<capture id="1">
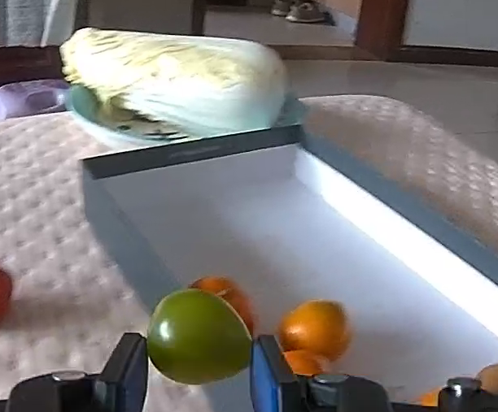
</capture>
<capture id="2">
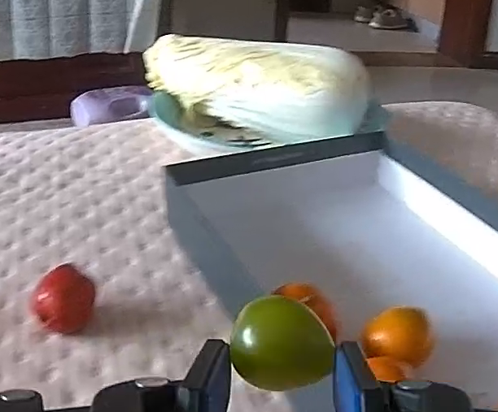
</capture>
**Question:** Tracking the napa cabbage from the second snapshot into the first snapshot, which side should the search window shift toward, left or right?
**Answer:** left

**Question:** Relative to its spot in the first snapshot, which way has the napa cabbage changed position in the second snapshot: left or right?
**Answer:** right

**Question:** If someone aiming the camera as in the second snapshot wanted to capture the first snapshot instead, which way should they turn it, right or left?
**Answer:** right

